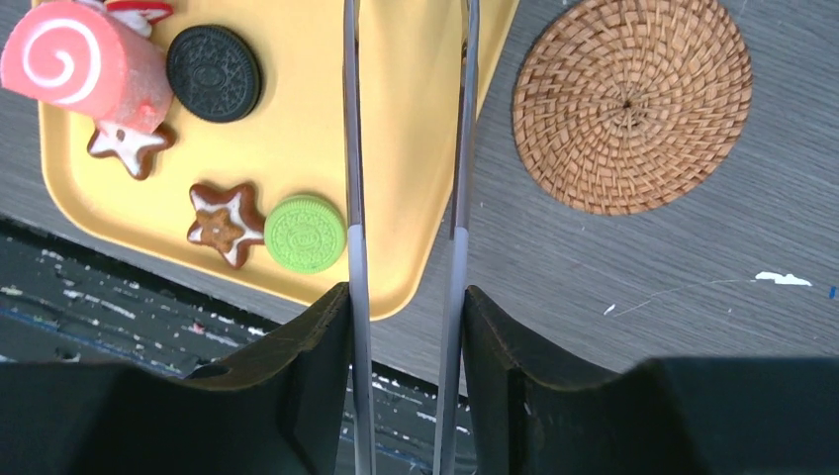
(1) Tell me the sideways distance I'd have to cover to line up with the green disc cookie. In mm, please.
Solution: 57 mm to the left
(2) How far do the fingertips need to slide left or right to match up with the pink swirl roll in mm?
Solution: 142 mm to the left
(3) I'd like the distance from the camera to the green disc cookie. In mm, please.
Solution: 233 mm
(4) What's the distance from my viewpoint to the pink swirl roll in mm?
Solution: 184 mm
